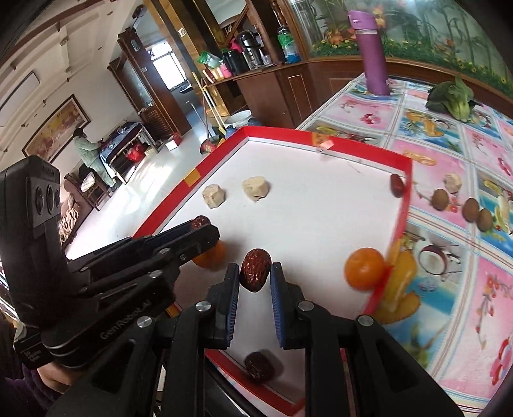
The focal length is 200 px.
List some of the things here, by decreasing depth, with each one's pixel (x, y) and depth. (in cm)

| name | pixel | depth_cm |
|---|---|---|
| wooden chair | [99, 190] | 289.1 |
| beige ginger piece | [213, 195] | 23.4 |
| beige ginger piece | [256, 188] | 21.7 |
| white board with red border | [319, 208] | 19.5 |
| brown nut | [397, 187] | 16.6 |
| orange fruit | [365, 268] | 12.0 |
| brown nut | [255, 269] | 11.8 |
| brown nut | [260, 369] | 10.9 |

